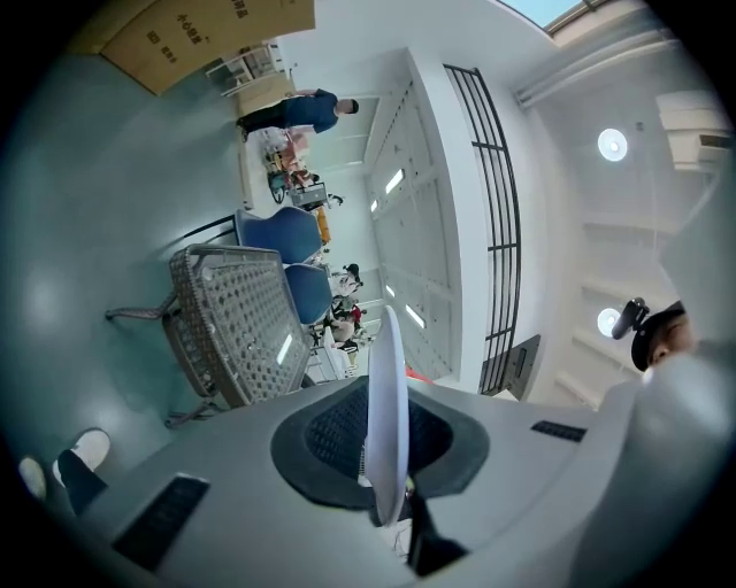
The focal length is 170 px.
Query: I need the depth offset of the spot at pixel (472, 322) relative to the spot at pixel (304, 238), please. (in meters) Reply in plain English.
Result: The spot at pixel (472, 322) is farther by 1.04 m.
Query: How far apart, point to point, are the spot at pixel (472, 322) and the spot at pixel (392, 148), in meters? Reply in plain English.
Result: Estimated: 4.38 m.
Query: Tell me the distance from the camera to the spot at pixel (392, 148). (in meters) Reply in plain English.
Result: Close to 3.64 m.
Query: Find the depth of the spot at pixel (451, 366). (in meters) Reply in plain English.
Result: The depth is 3.34 m.
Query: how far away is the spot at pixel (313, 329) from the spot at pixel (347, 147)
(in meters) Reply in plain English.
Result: roughly 5.32 m
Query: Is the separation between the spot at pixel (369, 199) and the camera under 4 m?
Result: Nope.
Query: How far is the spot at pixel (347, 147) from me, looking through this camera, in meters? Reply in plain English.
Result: I'd estimate 4.35 m.
